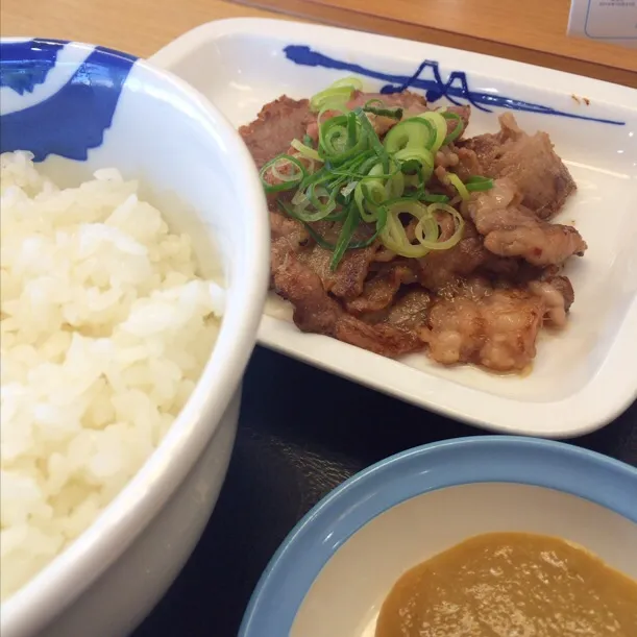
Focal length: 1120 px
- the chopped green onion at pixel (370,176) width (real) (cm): 7.5
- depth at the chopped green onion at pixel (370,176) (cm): 37.7
